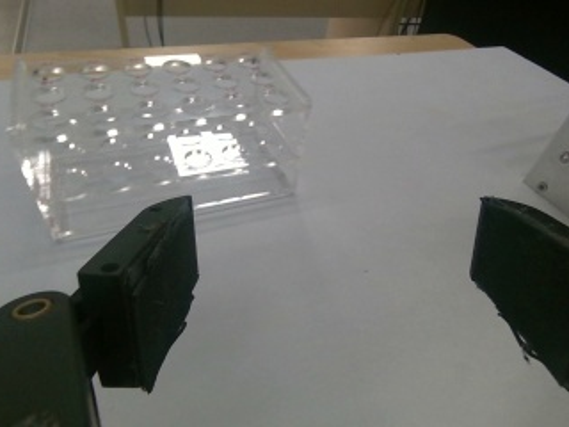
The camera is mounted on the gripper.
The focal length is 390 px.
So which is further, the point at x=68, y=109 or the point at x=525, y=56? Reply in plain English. The point at x=525, y=56 is further.
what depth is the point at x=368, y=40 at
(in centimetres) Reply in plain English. Close to 57.0cm.
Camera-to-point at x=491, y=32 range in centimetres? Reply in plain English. About 118.8cm.
